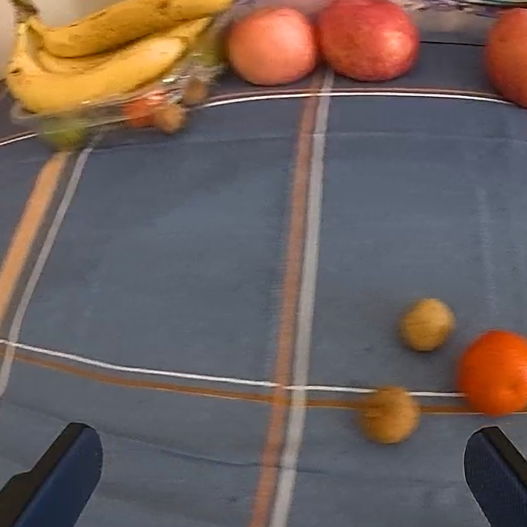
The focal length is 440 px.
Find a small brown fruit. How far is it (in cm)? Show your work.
Pixel: (388, 419)
Endpoints: (368, 437), (410, 394)
Apparent size = √((410 − 368)² + (437 − 394)²) = 60 px
Physical size ≈ 2.6 cm
Depth = focal length × physical size / apparent size = 440 × 2.6 / 60 = 19.1 cm
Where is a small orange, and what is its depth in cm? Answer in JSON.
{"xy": [499, 367], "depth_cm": 16.9}
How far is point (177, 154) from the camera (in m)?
0.30
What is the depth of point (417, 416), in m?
0.20
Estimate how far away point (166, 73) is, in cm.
28.1
